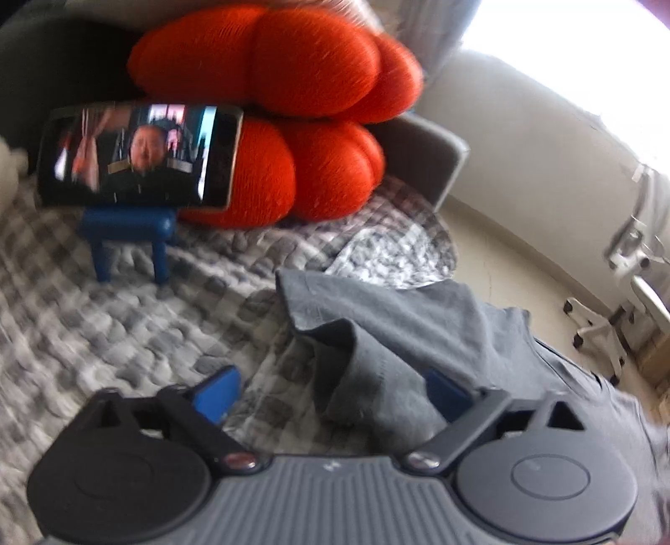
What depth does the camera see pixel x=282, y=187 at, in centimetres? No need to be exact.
Approximately 26 cm
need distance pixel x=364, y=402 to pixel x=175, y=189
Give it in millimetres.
Approximately 182 mm
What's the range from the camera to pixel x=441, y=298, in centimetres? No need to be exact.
Approximately 24 cm
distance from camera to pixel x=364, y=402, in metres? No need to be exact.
Approximately 0.15 m
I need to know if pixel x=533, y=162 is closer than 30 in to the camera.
Nope
